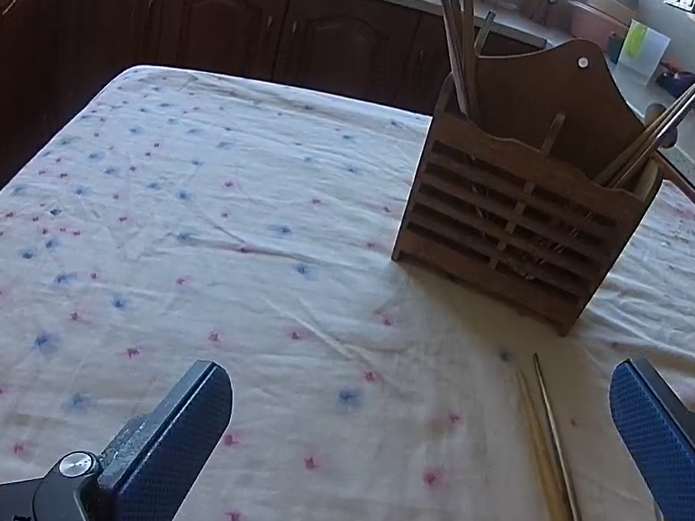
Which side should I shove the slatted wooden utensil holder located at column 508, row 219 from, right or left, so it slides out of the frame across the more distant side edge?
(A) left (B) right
(B)
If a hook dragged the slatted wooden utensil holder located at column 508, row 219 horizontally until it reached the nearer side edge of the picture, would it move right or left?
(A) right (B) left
(A)
